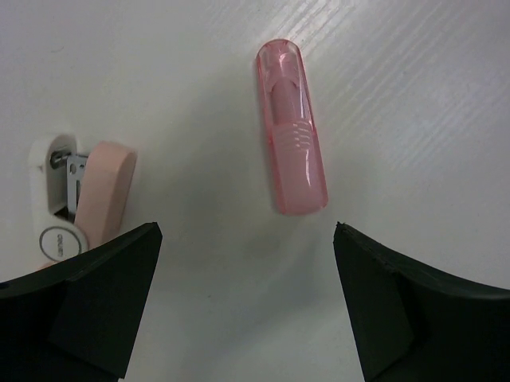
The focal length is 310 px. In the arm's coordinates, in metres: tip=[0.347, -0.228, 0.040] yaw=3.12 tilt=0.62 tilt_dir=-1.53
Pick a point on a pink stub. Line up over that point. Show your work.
Pink stub: pixel (296, 161)
Spot straight below the gripper: (247, 212)
Offset right in the picture: about 0.025 m
Offset up in the picture: about 0.031 m
Picture right, in the arm's axes = (cos(yaw), sin(yaw)) = (cos(3.12), sin(3.12)) = (-1.000, 0.022)
Picture up, in the arm's axes = (-sin(yaw), cos(yaw)) = (-0.022, -1.000)
Move = offset right * picture right + offset up * picture up = 0.025 * (-1.000, 0.022) + 0.031 * (-0.022, -1.000) = (-0.026, -0.030) m
New position = tip + move = (0.347, -0.228) + (-0.026, -0.030) = (0.321, -0.258) m
Distance to move = sqrt((-0.026)^2 + (-0.030)^2) = 0.040 m
Lined up already (within 0.02 m)? 0.040 >= 0.02, so no
